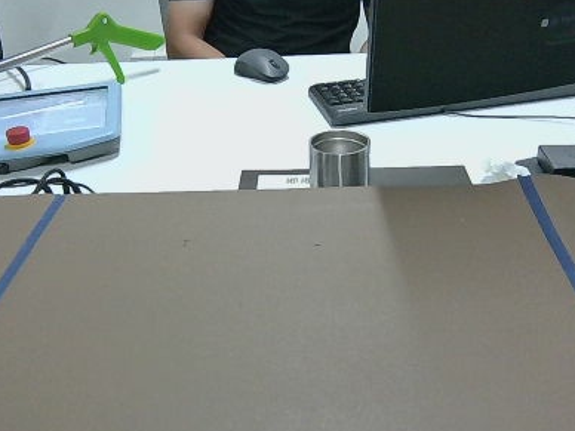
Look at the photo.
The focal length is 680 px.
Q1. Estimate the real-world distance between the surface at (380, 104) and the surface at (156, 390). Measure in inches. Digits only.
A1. 14.0

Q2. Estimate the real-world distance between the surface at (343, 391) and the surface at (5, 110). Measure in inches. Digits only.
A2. 30.5

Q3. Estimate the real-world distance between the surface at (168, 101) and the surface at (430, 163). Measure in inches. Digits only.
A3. 17.2

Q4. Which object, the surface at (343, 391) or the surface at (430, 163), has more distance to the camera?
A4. surface at (430, 163)

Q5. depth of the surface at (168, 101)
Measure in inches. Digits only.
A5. 41.9

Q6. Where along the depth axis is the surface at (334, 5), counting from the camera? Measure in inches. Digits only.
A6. 56.3

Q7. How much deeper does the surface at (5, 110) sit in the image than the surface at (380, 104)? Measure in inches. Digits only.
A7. 13.4

